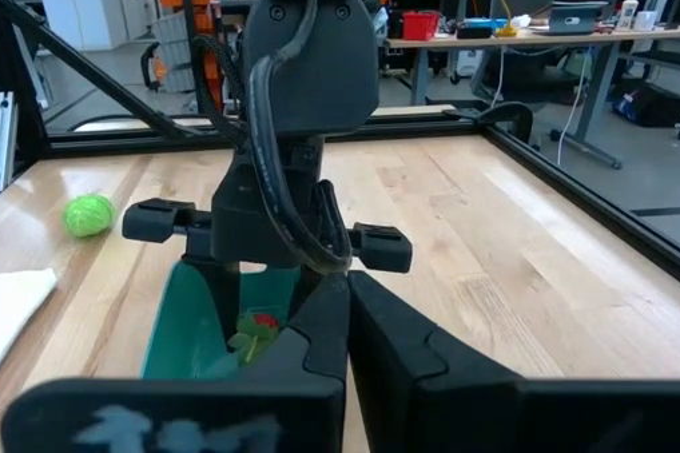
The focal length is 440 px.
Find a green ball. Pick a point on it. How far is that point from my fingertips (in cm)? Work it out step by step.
Where the fingertips would meet: at (344, 288), depth ≈ 10.9 cm
Green ball: at (88, 215), depth ≈ 46.2 cm
Forward = object depth - fingertip depth = 46.2 - 10.9 = 35.3 cm
Right of the fingertips ≈ -23.9 cm
Down from the fingertips ≈ -1.7 cm
Total distance = √(forward² + right² + down²) = √(35.3² + (-23.9)² + (-1.7)²) = 42.7 cm
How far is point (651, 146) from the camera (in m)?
3.031
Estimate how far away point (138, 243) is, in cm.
46.3
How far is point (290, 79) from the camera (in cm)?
18.7
